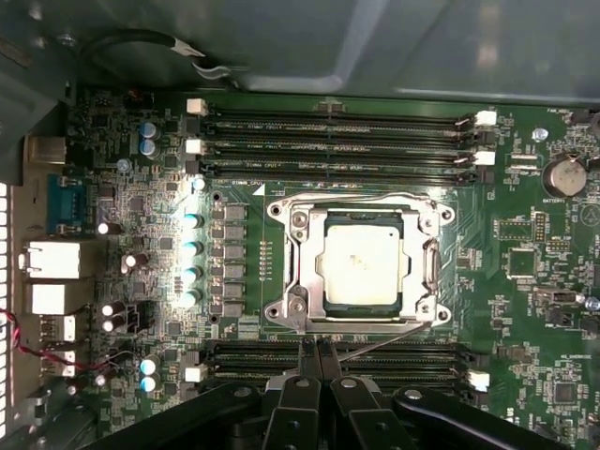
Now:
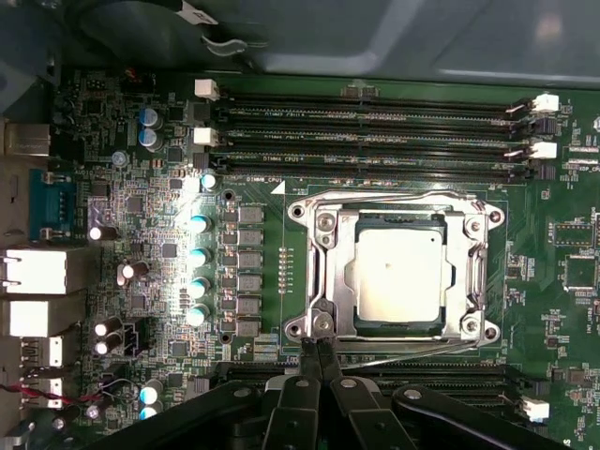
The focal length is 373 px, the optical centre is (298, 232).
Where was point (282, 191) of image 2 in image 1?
[262, 193]
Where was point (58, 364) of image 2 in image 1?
[71, 339]
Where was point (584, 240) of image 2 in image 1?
[525, 235]
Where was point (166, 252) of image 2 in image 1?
[163, 245]
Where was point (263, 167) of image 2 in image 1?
[246, 172]
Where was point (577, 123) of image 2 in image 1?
[517, 134]
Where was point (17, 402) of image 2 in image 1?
[37, 370]
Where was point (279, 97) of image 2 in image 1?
[260, 112]
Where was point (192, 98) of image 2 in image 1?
[185, 114]
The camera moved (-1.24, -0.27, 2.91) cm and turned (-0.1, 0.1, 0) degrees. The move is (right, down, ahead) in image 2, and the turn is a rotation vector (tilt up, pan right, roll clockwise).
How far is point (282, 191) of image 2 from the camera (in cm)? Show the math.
In image 1: (262, 193)
Lens distortion: small
Corrected for the turn = (262, 193) rotated by (0.1, -0.1, 0) degrees = (261, 192)
Parallax in x = 261 - 282 = -21 px
Pixels from centre = 261 - 298 = -37 px
Depth = (focal length * move right - pixels from centre * move ahead) / parallax = (373 * (-1.24) - (-37) * 2.91) / (-21) = (-462.52 - (-107.67)) / (-21) = -354.85 / (-21) = 16.9 cm
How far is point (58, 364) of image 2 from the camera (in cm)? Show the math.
In image 1: (71, 339)
Lens distortion: small
Corrected for the turn = (71, 339) rotated by (0.1, -0.1, 0) degrees = (70, 338)
Parallax in y = 338 - 364 = -26 px
Pixels from centre = 338 - 232 = 106 px
Depth = (focal length * move down - pixels from centre * move ahead) / parallax = (373 * (-0.27) - 106 * 2.91) / (-26) = (-100.71 - 308.46) / (-26) = -409.17 / (-26) = 15.7 cm
